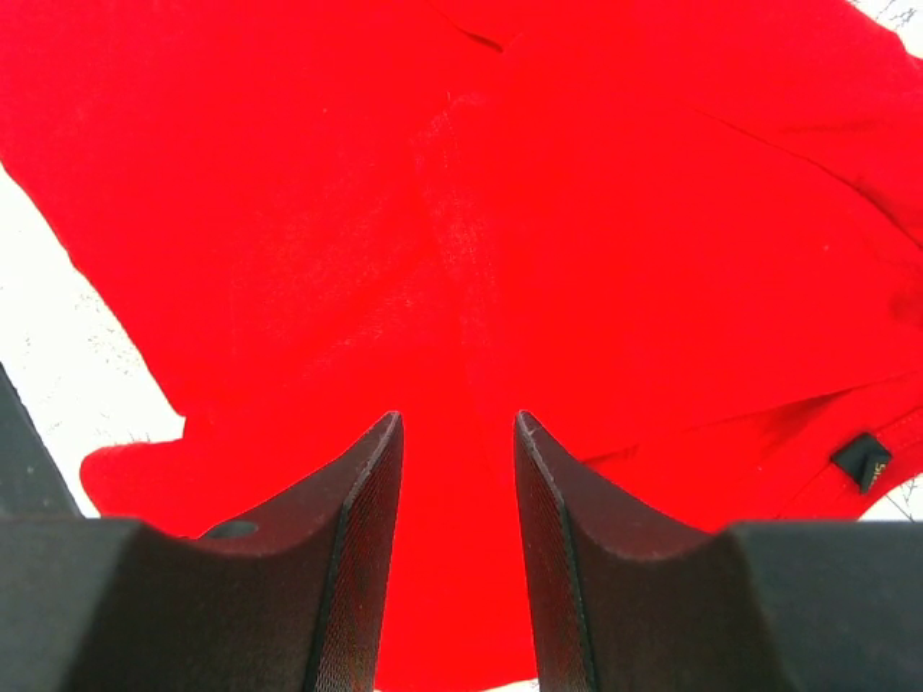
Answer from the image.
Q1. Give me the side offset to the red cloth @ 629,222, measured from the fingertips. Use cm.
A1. 7.0 cm right, roughly.

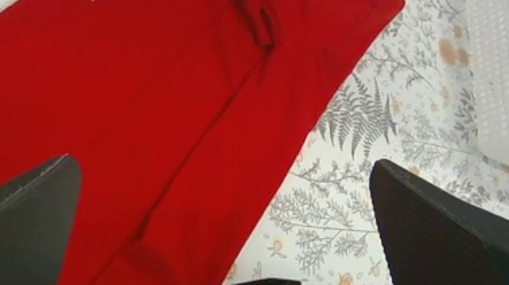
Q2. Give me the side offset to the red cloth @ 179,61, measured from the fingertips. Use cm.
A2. 3.7 cm left, roughly.

